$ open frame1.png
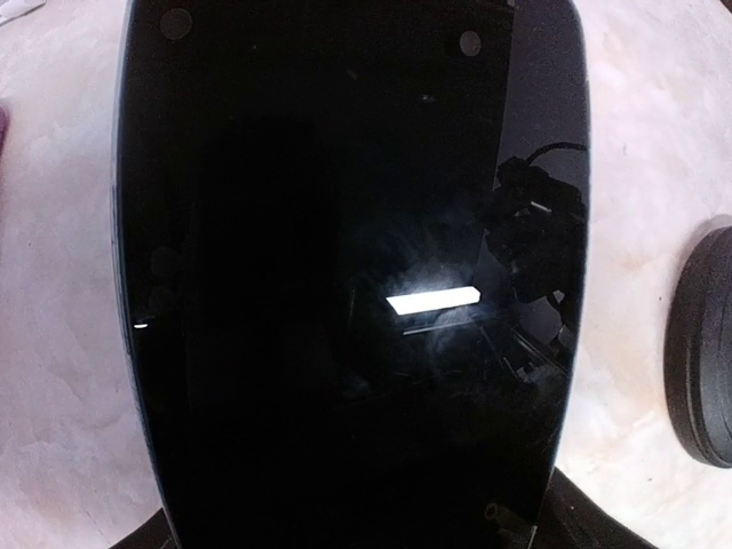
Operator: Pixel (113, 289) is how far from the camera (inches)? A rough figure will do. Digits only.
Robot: 5
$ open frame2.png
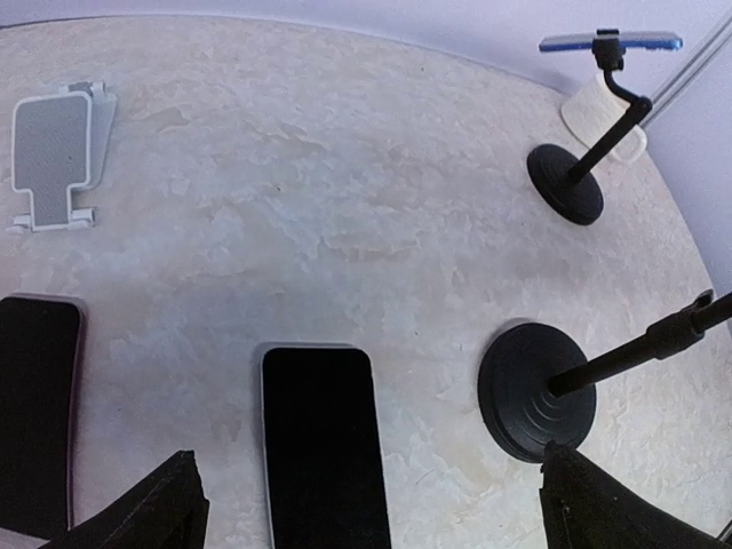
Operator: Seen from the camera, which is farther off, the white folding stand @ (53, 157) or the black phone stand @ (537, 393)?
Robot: black phone stand
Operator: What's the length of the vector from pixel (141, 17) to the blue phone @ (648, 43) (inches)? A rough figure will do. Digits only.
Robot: 21
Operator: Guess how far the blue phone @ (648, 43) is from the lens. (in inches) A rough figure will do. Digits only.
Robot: 10
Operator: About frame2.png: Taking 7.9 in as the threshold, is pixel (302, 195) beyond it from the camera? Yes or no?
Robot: Yes.
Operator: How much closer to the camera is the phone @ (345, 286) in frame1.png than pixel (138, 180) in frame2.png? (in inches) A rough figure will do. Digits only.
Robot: 8
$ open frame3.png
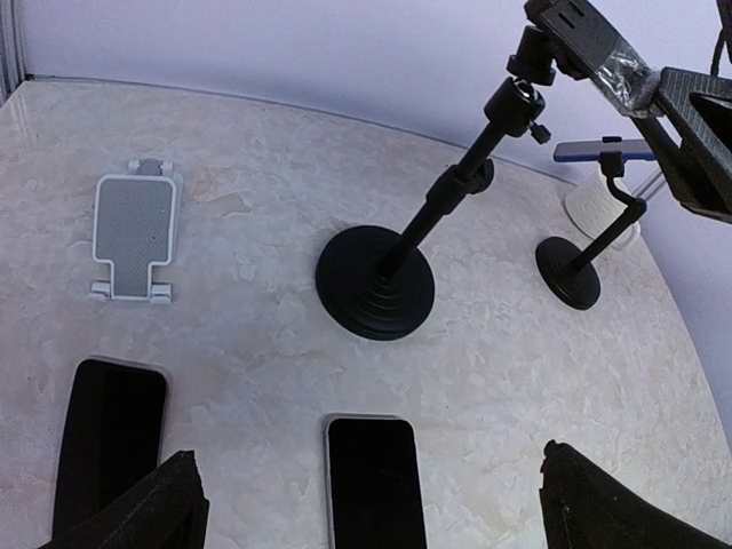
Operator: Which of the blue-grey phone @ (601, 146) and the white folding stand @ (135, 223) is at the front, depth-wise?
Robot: white folding stand
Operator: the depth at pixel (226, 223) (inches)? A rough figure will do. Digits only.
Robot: 14
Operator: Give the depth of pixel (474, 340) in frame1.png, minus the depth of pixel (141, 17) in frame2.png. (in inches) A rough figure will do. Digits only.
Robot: -12
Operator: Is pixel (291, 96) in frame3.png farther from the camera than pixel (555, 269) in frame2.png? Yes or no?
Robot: Yes.
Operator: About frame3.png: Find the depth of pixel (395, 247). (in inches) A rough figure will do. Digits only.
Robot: 13
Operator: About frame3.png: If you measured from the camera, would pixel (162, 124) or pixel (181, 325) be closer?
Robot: pixel (181, 325)
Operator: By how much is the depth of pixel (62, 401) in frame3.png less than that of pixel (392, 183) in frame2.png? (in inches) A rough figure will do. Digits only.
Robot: 5
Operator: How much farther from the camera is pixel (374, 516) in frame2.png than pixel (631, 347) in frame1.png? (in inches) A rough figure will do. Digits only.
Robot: 3
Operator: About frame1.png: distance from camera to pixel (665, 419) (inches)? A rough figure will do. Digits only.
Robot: 5
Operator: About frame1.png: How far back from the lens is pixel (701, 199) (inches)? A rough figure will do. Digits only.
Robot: 5
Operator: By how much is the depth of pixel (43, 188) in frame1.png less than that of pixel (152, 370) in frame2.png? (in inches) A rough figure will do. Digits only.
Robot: 4
